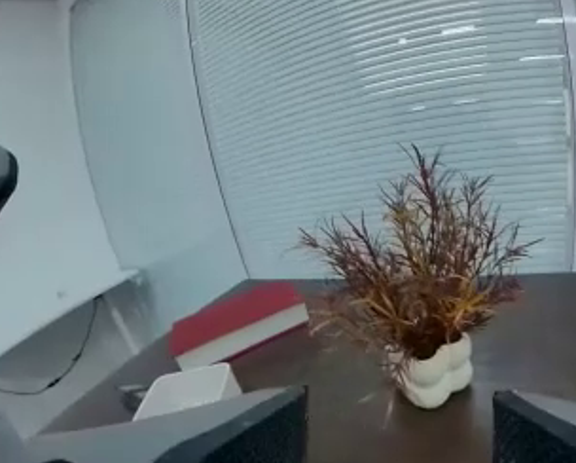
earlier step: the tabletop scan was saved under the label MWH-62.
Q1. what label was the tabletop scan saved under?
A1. it was saved under MWH-62.

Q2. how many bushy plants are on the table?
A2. just one

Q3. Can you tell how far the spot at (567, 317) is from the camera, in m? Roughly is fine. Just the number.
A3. 0.29

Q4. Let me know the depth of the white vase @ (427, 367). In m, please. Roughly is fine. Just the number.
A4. 0.25

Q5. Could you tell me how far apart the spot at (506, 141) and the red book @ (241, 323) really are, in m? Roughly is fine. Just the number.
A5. 0.68

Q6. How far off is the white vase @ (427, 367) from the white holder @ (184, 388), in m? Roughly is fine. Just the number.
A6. 0.35

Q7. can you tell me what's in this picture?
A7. a dark table with a reddish-brown plant in a bumpy white pot, a thick red book and a white container, with window blinds behind and gripper jaws at the bottom edge.

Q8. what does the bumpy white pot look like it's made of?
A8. it looks like it's made of ceramic.

